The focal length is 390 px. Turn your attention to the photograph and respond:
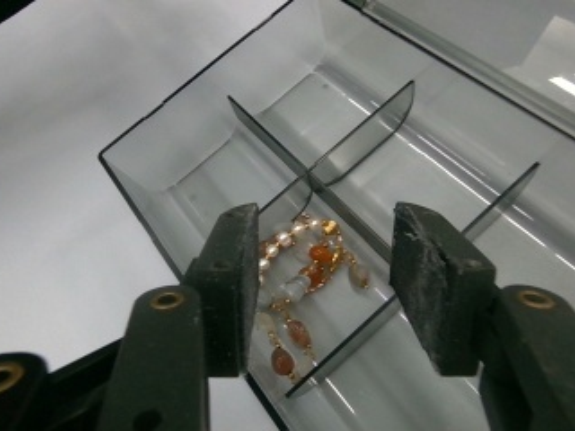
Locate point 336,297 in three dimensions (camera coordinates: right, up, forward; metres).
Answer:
(0.020, -0.033, 0.157)

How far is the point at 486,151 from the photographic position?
16.5cm

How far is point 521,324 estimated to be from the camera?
0.195ft

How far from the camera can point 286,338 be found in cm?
15.4

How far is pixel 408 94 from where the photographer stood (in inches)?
6.51

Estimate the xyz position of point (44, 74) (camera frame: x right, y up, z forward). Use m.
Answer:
(-0.169, 0.098, 0.274)

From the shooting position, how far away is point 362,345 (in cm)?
14.9

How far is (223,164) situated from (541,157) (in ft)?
0.470

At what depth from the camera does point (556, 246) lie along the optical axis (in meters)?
0.144

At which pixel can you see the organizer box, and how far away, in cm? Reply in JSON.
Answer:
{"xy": [150, 180], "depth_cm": 19.1}

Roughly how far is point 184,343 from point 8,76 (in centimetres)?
31.6

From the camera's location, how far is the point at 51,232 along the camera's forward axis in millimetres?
215

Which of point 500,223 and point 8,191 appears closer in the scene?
point 500,223

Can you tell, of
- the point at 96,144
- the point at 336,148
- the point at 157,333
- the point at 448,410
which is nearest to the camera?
the point at 157,333

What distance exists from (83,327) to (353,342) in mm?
128

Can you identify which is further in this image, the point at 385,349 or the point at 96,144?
the point at 96,144

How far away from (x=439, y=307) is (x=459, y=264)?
11 millimetres

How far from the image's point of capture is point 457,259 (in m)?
0.071
